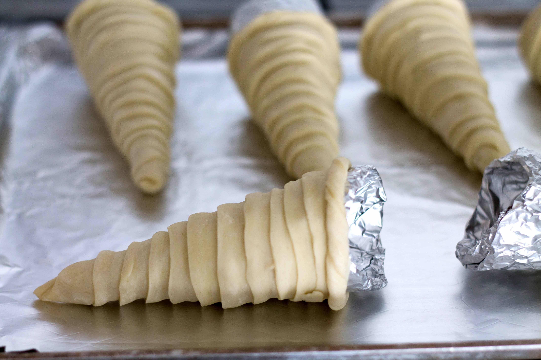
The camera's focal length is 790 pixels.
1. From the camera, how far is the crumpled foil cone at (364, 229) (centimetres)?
30.1 centimetres
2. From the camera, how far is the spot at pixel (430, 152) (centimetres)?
43.6 centimetres
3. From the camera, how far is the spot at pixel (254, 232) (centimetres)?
30.6 centimetres
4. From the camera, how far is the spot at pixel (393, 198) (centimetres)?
39.6 centimetres
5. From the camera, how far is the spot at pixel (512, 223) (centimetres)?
31.0 centimetres
